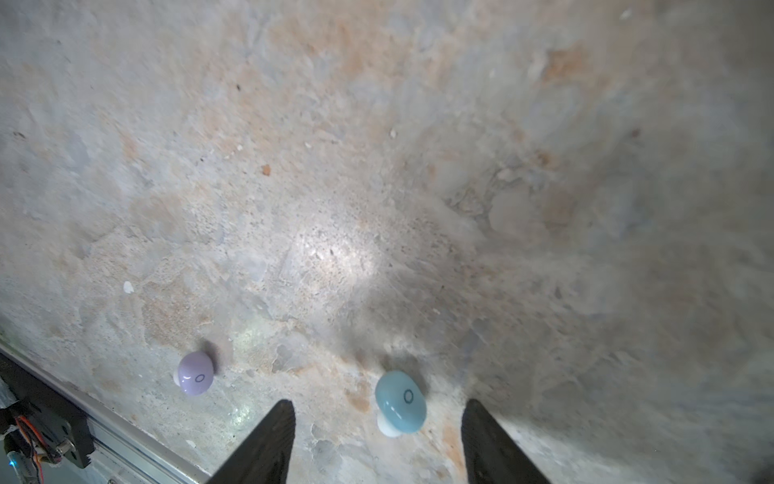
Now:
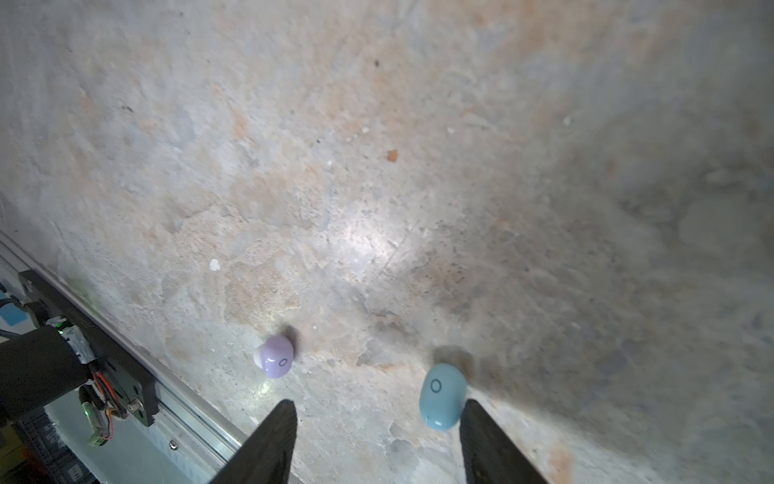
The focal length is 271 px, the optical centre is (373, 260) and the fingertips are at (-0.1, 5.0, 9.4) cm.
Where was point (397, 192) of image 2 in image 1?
[276, 203]
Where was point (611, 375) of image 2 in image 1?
[471, 352]
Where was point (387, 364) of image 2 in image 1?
[298, 367]
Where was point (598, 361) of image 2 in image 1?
[459, 341]
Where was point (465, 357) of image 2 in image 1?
[359, 351]
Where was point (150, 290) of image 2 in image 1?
[68, 320]
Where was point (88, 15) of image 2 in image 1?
out of view
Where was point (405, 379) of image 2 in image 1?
[316, 379]
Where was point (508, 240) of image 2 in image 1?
[371, 240]
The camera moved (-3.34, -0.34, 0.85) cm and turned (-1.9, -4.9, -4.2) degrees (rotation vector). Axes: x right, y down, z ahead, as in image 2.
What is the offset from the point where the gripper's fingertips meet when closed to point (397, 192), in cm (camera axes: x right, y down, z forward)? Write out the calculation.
Match in image 1: (276, 203)
Lens distortion: small
Without the rotation = (276, 203) rotated by (1.9, 4.9, 4.2) degrees = (305, 189)
Shift in x = 305 - 397 = -92 px
Pixels from centre = 305 - 373 = -68 px
Depth = (focal length * move right - pixels from centre * move ahead) / shift = (271 * (-3.34) - (-68) * 0.85) / (-92) = (-905.14 - (-57.8)) / (-92) = -847.34 / (-92) = 9.2 cm
Right of the camera = (x - centre x) * depth / focal length = (397 - 373) * 9.2 / 271 = 0.8 cm
Down from the camera = (y - centre y) * depth / focal length = (192 - 260) * 9.2 / 271 = -2.3 cm
From the fingertips = (right, down, depth) - fingertips = (0.8, -2.3, 9.2) - (-0.1, 5.0, 9.4) = (0.9, -7.3, -0.2) cm
If I closed now, would that point be between the fingertips? no
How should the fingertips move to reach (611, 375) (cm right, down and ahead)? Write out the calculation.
Match in image 1: (471, 352)
Lens distortion: small
Without the rotation = (471, 352) rotated by (1.9, 4.9, 4.2) degrees = (490, 353)
Shift in x = 490 - 611 = -121 px
Pixels from centre = 490 - 373 = 117 px
Depth = (focal length * move right - pixels from centre * move ahead) / shift = (271 * (-3.34) - 117 * 0.85) / (-121) = (-905.14 - 99.45) / (-121) = -1004.59 / (-121) = 8.3 cm
Right of the camera: about 7.3 cm
Down from the camera: about 3.2 cm
From the fingertips = (right, down, depth) - fingertips = (7.3, 3.2, 8.3) - (-0.1, 5.0, 9.4) = (7.4, -1.8, -1.1) cm
If I closed now, would that point be between the fingertips? no
